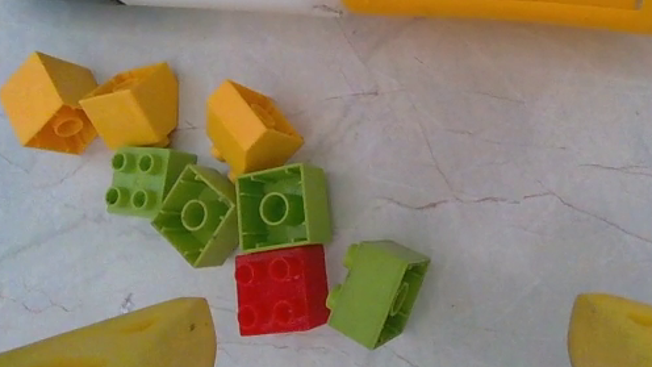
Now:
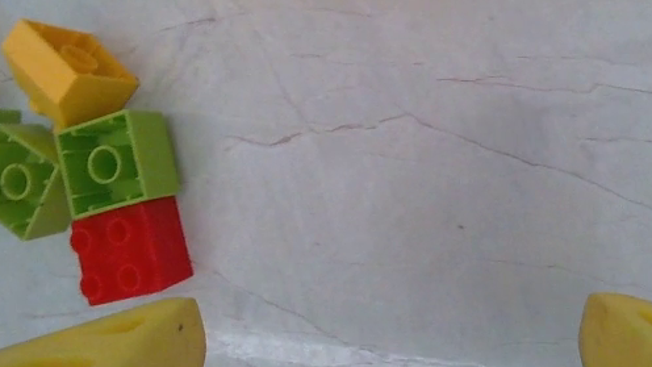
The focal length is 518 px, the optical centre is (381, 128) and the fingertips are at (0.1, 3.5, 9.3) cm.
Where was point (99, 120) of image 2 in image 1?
[275, 169]
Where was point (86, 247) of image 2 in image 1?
[248, 281]
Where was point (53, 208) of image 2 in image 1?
[222, 242]
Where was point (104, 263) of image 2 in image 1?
[262, 297]
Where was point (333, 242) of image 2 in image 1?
[469, 306]
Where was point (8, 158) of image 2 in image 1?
[191, 194]
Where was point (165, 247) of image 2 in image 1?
[315, 289]
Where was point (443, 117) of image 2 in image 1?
[585, 199]
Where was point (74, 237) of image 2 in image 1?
[238, 270]
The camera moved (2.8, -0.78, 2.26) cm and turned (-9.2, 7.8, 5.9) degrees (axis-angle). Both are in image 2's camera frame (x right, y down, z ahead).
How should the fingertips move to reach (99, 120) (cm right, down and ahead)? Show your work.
Match in image 1: (275, 169)
Lens distortion: small
Without the rotation = (275, 169) rotated by (9.2, -7.8, -5.9) degrees = (200, 100)
Shift in x = 200 − 99 = 101 px
Pixels from centre = 200 − 381 = -181 px
Depth = (focal length × move right − pixels from centre × move ahead) / shift = (518 × 2.8 − (-181) × 2.26) / 101 = (1450.4 − (-409.06)) / 101 = 1859.46 / 101 = 18.4 cm
Right of the camera = (x − centre x) × depth / focal length = (99 − 381) × 18.4 / 518 = -10.0 cm
Down from the camera = (y − centre y) × depth / focal length = (120 − 128) × 18.4 / 518 = -0.3 cm
From the fingertips = (right, down, depth) − fingertips = (-10.0, -0.3, 18.4) − (0.1, 3.5, 9.3) = (-10.1, -3.8, 9.1) cm
Is that point where the fingertips would close? no
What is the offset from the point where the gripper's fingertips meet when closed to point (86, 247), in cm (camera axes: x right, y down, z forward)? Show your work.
Match in image 1: (248, 281)
Lens distortion: small
Without the rotation = (248, 281) rotated by (9.2, -7.8, -5.9) degrees = (189, 215)
Shift in x = 189 − 86 = 103 px
Pixels from centre = 189 − 381 = -192 px
Depth = (focal length × move right − pixels from centre × move ahead) / shift = (518 × 2.8 − (-192) × 2.26) / 103 = (1450.4 − (-433.92)) / 103 = 1884.32 / 103 = 18.3 cm
Right of the camera ≈ -10.6 cm
Down from the camera ≈ 4.3 cm
From the fingertips = (right, down, depth) − fingertips = (-10.6, 4.3, 18.3) − (0.1, 3.5, 9.3) = (-10.7, 0.8, 9.0) cm
Is that point where the fingertips would close? no
